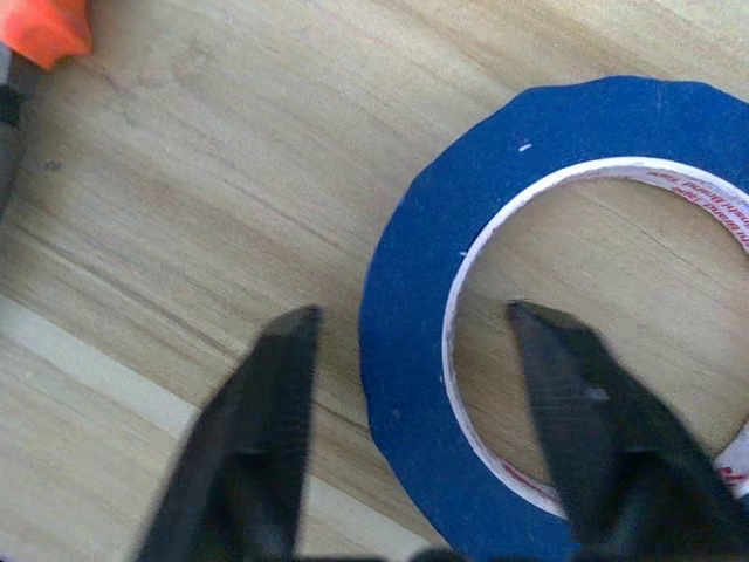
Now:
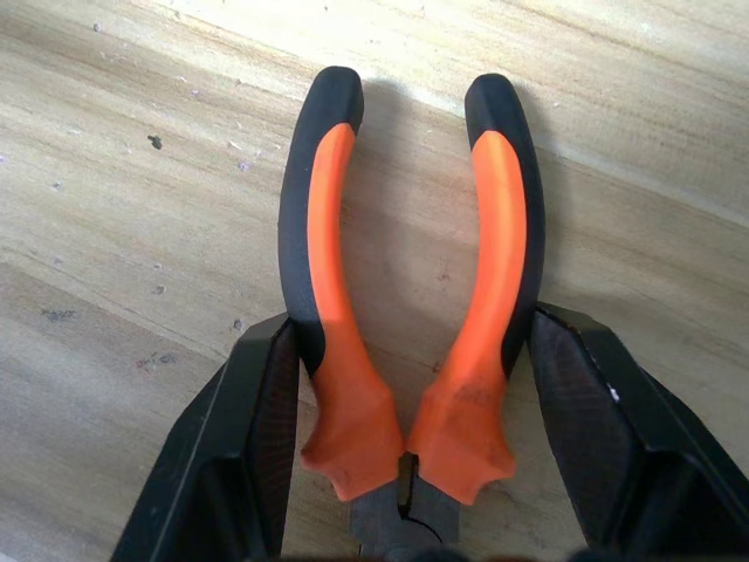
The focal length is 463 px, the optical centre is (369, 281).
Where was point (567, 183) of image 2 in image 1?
out of view
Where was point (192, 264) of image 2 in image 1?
out of view
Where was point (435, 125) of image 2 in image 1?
out of view
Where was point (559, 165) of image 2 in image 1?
out of view
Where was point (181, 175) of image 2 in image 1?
out of view
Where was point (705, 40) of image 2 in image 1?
out of view
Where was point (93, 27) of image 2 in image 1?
out of view
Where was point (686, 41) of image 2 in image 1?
out of view
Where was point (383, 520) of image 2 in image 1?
out of view
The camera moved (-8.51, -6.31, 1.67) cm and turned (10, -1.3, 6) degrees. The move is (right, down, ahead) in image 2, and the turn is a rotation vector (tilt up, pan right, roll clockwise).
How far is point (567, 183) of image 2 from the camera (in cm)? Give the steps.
In image 1: out of view, so can't triangulate
Depth ≈ 11.5 cm
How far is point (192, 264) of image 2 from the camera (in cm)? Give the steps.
In image 1: out of view, so can't triangulate
Depth ≈ 11.3 cm
